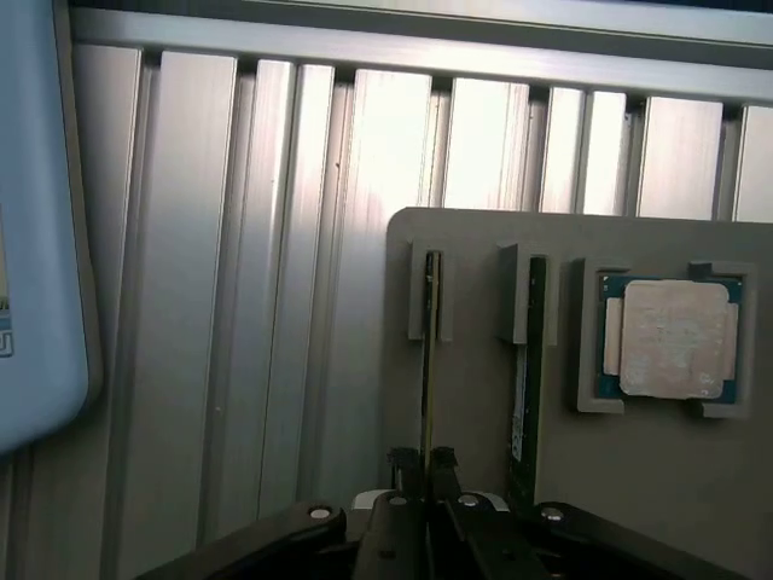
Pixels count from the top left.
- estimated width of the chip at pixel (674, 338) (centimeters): 5.1
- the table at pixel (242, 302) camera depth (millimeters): 193
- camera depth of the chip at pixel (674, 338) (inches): 6.9
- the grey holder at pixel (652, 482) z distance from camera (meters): 0.188
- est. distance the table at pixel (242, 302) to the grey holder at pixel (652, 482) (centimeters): 18.0
